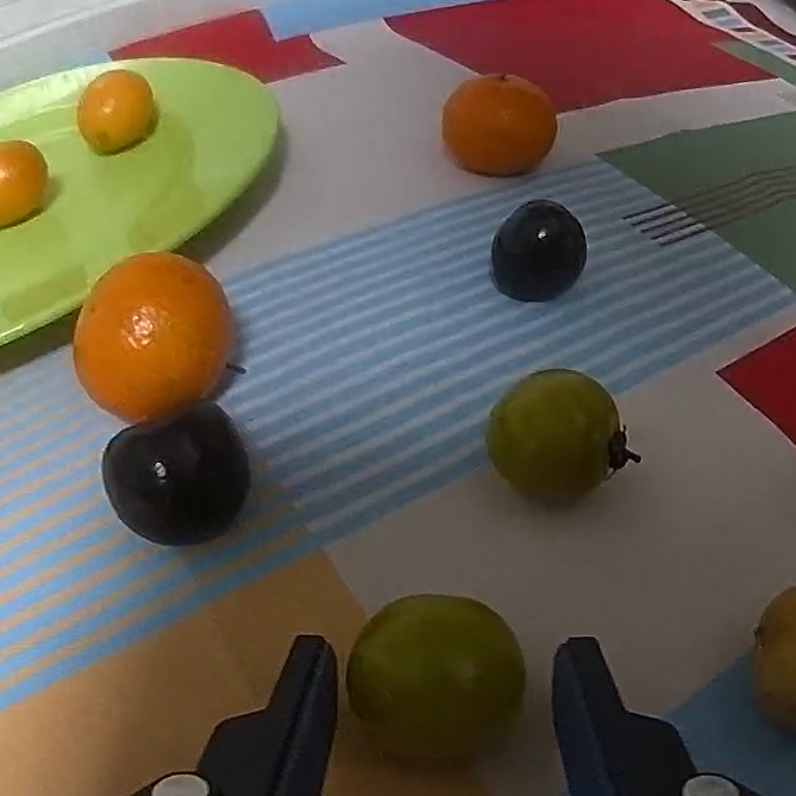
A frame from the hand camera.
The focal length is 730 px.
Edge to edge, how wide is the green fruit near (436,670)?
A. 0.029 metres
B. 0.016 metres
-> A. 0.029 metres
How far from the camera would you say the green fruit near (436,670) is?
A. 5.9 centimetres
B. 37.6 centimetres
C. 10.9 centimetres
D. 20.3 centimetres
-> C. 10.9 centimetres
